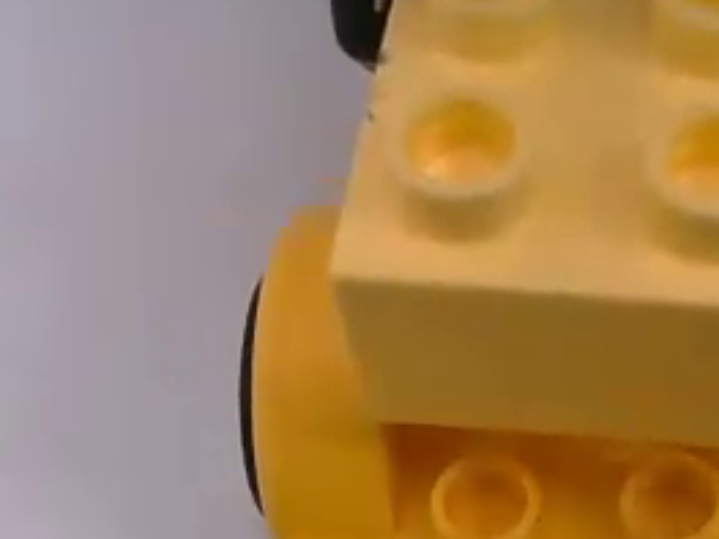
How far into the scene is the pale yellow two-by-two-stud block @ <580, 307>, counting from the camera? Answer in cm.
approx. 6.8 cm
Give me the depth of pixel <662, 127>. Answer in cm.
approx. 7.2 cm
Report the depth value at pixel <107, 45>. Answer in cm.
approx. 16.1 cm
what's the real distance pixel <107, 45> to the pale yellow two-by-two-stud block @ <580, 307>
Answer in cm.
approx. 11.0 cm
Find the distance between pixel <6, 201> and pixel <589, 373>. Answer in cm.
approx. 9.6 cm
